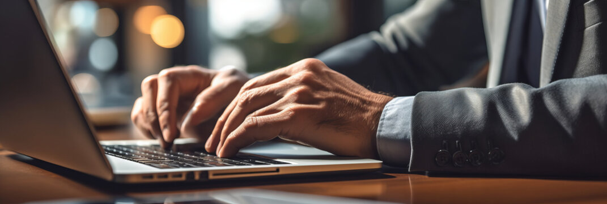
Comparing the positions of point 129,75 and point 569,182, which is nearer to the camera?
point 569,182

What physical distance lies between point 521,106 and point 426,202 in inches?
9.4

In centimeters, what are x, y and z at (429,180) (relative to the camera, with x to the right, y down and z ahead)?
(13, 8, 52)

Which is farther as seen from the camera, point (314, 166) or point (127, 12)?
point (127, 12)

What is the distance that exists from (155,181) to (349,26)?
153 inches

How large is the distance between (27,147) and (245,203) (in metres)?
0.37

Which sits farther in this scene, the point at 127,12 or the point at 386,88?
the point at 127,12

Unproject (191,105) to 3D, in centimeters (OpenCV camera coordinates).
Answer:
(-19, 1, 85)

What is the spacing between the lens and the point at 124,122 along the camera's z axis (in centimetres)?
226

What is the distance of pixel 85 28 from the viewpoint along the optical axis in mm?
5867

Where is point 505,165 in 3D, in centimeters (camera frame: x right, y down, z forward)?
(22, 7, 56)

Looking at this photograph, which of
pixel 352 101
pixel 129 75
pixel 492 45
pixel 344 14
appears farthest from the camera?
pixel 129 75

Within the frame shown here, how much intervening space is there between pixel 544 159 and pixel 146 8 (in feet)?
18.6

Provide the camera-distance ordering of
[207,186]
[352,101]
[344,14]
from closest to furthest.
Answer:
[207,186] → [352,101] → [344,14]

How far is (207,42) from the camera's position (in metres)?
5.54

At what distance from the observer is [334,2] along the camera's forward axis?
167 inches

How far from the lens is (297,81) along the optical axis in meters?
0.68

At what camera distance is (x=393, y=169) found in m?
0.61

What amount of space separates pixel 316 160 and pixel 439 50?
86 centimetres

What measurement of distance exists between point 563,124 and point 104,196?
464 millimetres

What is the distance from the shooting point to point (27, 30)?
42 cm

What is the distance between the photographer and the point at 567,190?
1.48ft

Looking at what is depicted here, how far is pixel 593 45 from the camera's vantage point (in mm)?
730
